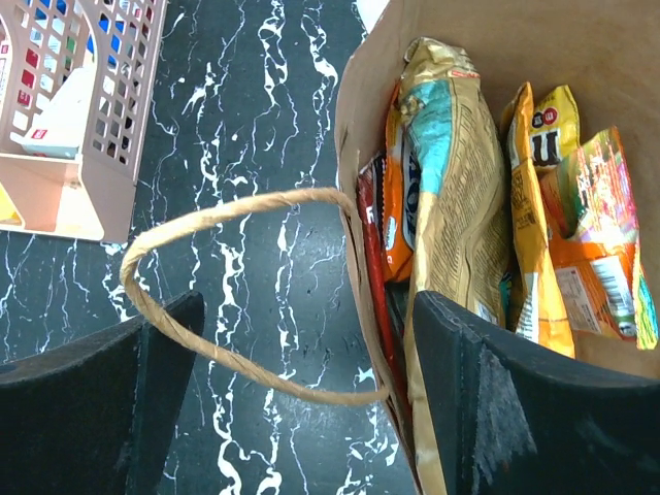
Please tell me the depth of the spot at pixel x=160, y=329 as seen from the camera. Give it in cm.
11.3 cm

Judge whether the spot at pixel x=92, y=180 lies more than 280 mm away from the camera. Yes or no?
Yes

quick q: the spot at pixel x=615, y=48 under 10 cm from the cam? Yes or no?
No

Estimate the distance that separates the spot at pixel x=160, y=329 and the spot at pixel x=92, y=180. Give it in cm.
30.8 cm

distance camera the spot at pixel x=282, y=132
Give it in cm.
42.7 cm

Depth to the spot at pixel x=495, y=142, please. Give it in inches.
10.5 in

